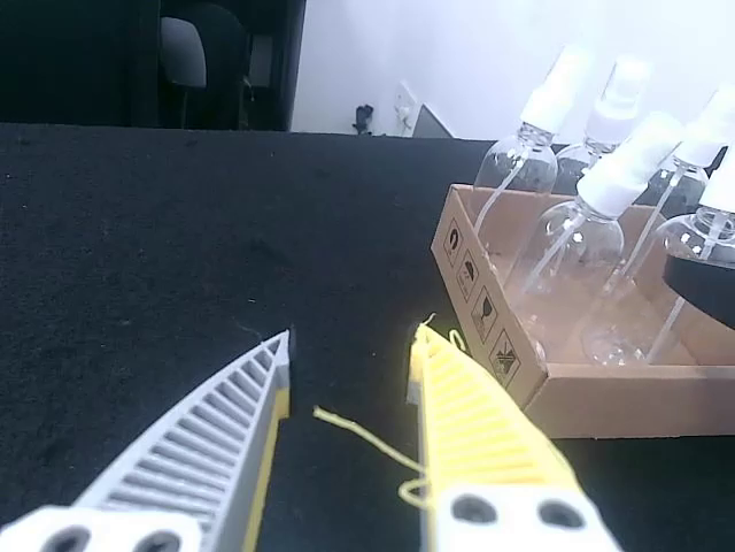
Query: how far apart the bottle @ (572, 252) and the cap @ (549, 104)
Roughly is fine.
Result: That's roughly 73 millimetres.
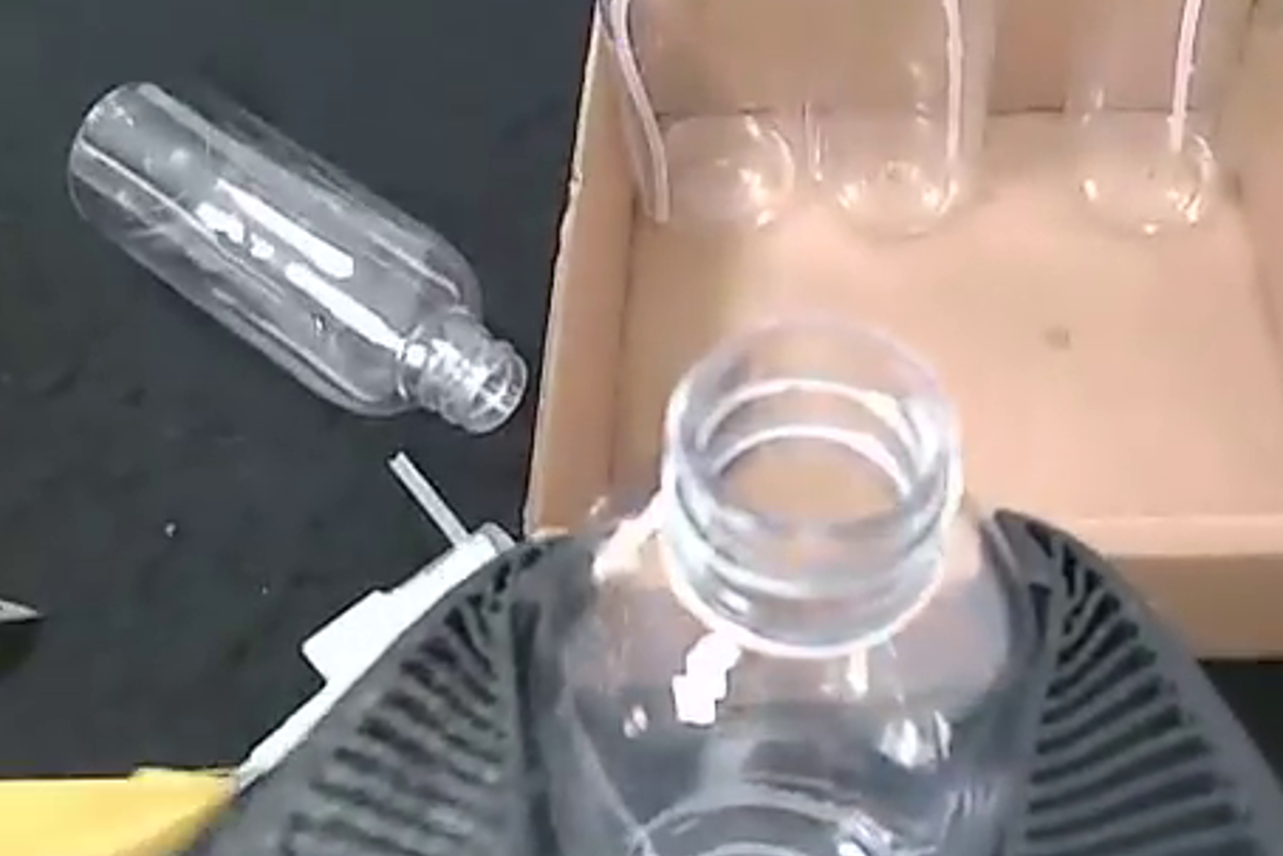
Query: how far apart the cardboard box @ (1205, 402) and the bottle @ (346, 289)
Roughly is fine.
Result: That's roughly 175 millimetres.
